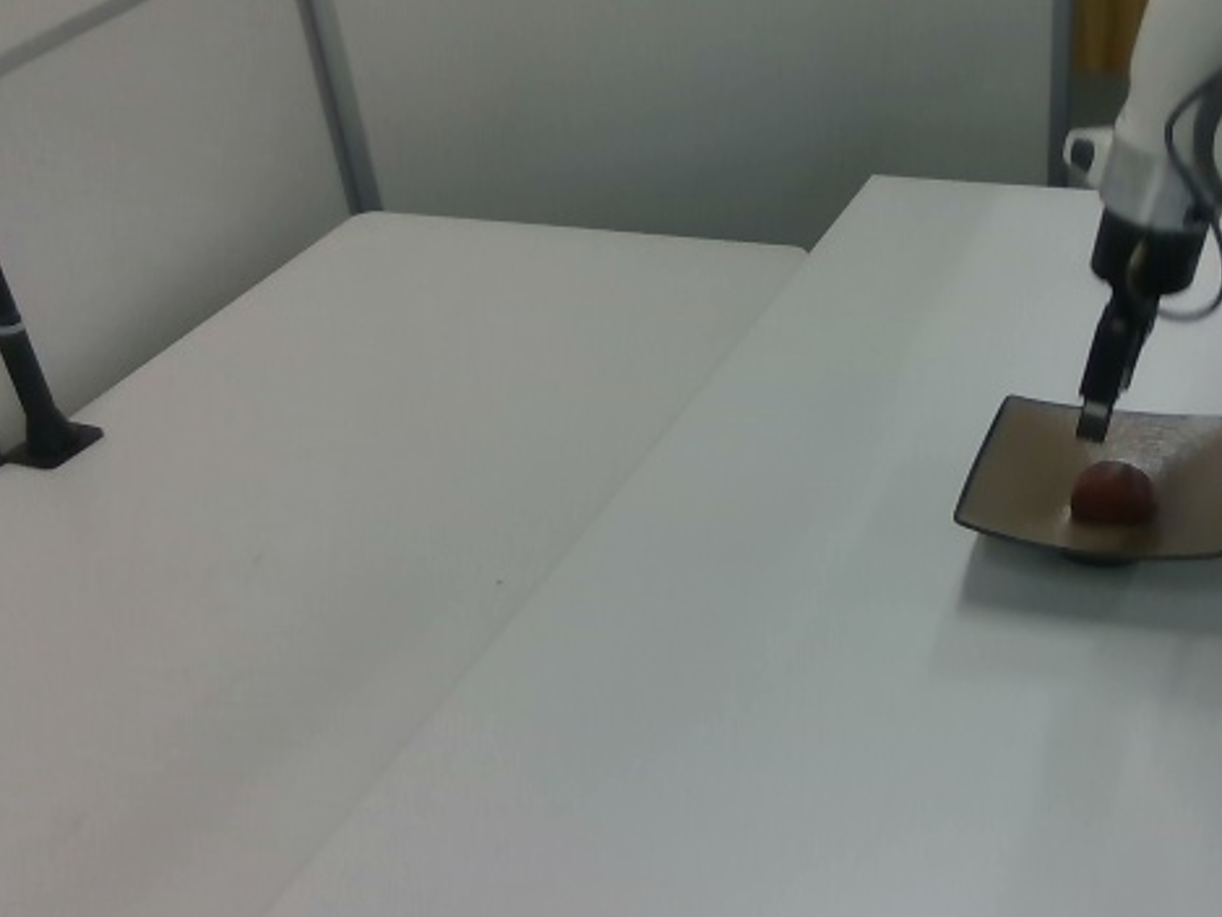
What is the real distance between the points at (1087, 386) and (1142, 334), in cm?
6.0
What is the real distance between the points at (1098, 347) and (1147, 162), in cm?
13.0
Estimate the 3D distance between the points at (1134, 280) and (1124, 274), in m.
0.008
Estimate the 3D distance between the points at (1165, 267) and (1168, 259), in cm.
0.6
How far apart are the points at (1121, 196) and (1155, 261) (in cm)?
5.2
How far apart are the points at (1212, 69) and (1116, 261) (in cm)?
14.9
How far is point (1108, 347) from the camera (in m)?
1.119
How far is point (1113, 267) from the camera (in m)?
1.123
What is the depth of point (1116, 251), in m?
1.117
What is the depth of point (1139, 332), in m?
1.152
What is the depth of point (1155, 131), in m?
1.055
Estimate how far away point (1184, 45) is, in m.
1.016
